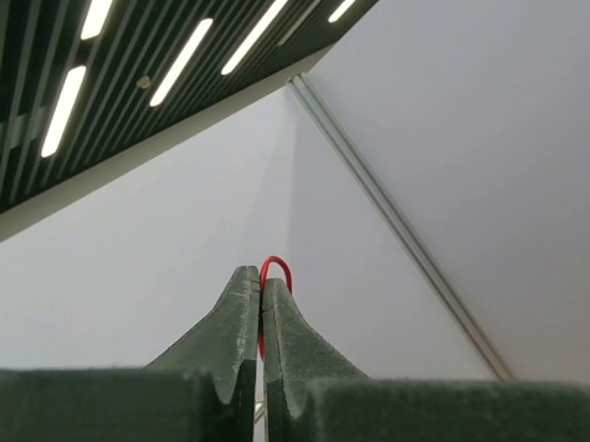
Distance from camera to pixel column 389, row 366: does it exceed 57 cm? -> Yep.
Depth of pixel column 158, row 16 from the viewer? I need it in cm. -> 309.4
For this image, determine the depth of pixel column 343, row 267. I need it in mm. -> 1034
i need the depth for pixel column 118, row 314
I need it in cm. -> 78.5
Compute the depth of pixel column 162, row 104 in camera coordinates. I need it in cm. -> 431.7
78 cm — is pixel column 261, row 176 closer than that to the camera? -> Nope.
